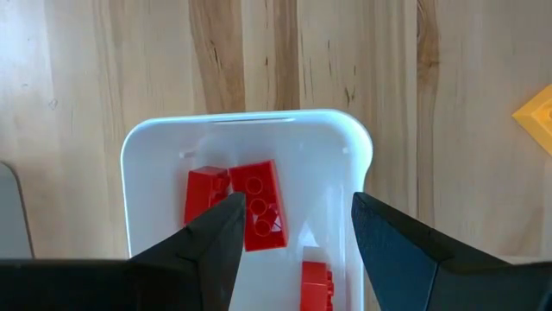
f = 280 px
[request] If the gripper needs to reach the orange block seen at (533, 116), does it go left or right from the camera's viewpoint?
[a] right
[b] left
[reply] [a] right
[request] Which way, leftward or rightward in the camera's view, must the orange block seen at (533, 116) be slid to knock into the red block seen at (254, 177)?
[a] leftward
[b] rightward
[reply] [a] leftward
